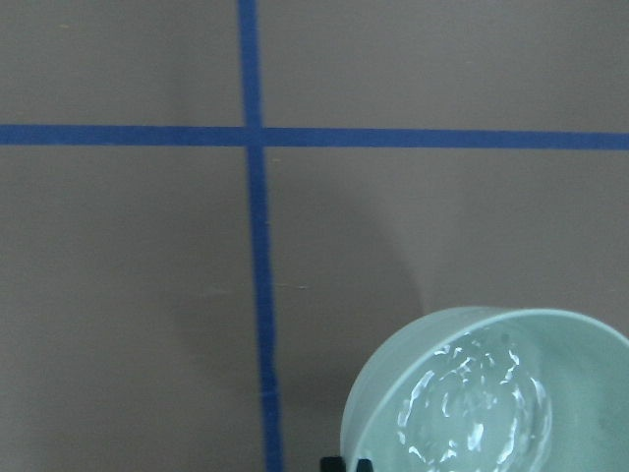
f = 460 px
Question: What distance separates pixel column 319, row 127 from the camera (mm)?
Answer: ~243 mm

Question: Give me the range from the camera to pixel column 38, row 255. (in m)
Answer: ~0.229 m

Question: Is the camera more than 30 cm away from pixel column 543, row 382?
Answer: No

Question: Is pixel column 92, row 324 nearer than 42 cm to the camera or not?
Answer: Yes

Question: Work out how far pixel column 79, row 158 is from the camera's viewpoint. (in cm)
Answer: ~22.8 cm

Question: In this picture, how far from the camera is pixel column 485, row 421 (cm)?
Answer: ~21.5 cm

